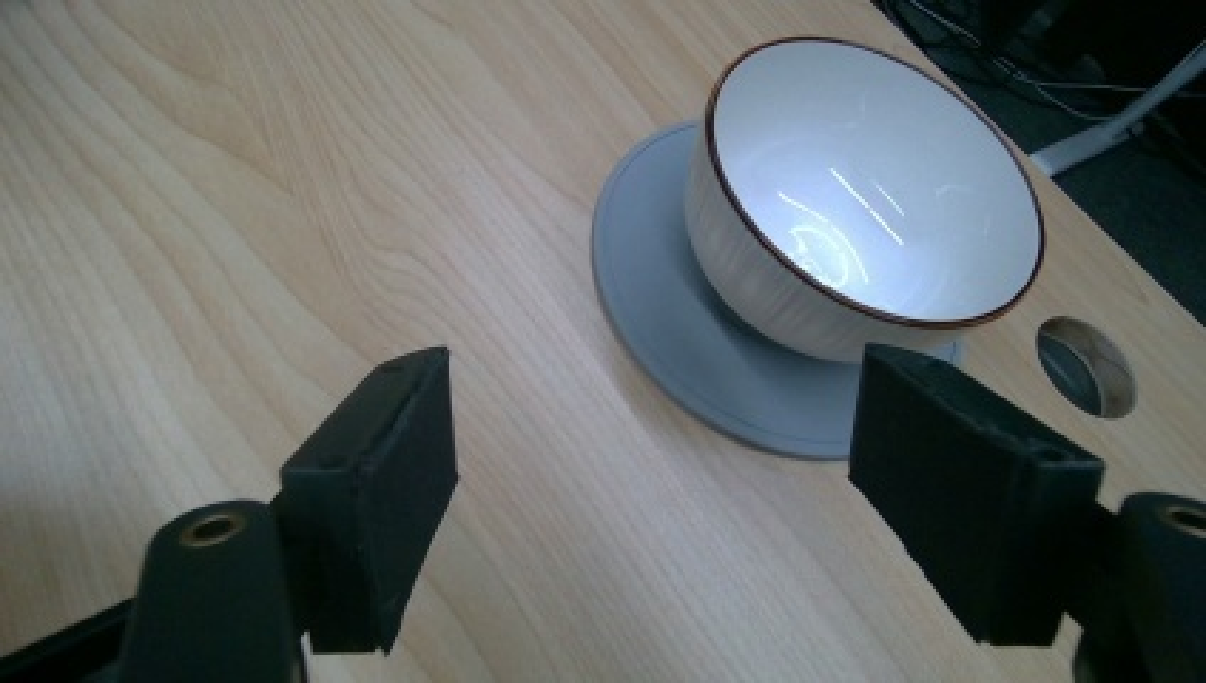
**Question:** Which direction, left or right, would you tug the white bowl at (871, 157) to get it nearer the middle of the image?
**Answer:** left

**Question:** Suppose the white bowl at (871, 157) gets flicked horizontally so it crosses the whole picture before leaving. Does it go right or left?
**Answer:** left

